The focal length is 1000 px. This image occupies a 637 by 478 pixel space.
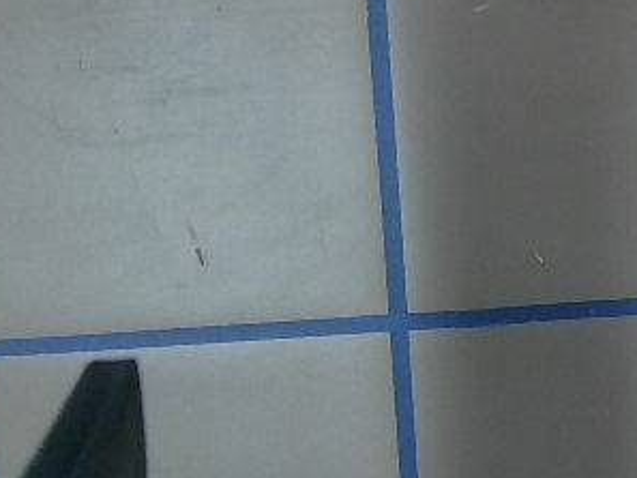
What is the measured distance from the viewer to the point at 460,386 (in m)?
0.55

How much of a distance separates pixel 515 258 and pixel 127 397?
0.40 meters

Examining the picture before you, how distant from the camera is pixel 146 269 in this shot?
53.5 cm

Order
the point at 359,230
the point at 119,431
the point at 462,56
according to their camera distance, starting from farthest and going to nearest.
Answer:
the point at 359,230 → the point at 462,56 → the point at 119,431

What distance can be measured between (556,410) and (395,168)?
162 millimetres

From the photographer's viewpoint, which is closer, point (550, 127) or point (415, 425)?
point (550, 127)

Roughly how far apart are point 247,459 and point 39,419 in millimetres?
116

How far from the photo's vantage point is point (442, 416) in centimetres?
55.4

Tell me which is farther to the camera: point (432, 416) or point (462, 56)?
point (432, 416)

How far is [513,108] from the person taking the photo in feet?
1.62

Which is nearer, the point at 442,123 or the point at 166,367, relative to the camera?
the point at 442,123

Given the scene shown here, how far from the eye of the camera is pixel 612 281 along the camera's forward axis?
522mm

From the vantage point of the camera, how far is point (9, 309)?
547mm

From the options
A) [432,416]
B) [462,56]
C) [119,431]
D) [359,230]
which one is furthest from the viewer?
[432,416]

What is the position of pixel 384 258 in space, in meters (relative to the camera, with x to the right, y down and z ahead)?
(0.035, 0.010, 0.525)

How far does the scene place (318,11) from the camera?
483 millimetres

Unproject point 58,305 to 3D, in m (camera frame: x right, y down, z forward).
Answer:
(-0.137, 0.034, 0.545)

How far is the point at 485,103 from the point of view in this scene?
1.620 feet

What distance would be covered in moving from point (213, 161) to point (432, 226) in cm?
11.7

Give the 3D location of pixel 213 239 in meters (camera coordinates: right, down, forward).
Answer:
(-0.054, 0.000, 0.527)

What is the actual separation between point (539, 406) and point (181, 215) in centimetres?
21.7

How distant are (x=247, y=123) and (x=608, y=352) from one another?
22.6cm

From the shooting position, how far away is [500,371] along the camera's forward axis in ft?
1.78
